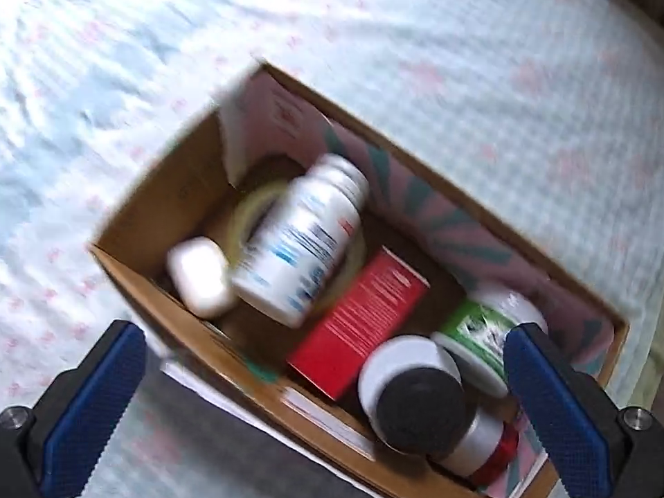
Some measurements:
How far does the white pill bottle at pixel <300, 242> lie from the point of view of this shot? Around 248 millimetres
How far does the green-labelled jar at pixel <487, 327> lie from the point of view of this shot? Around 251 millimetres
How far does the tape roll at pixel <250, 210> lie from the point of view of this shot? Around 299 millimetres
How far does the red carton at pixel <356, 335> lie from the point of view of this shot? Around 273 millimetres
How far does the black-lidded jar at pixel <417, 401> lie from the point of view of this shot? Around 229 millimetres
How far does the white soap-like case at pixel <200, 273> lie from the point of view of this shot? Around 296 millimetres
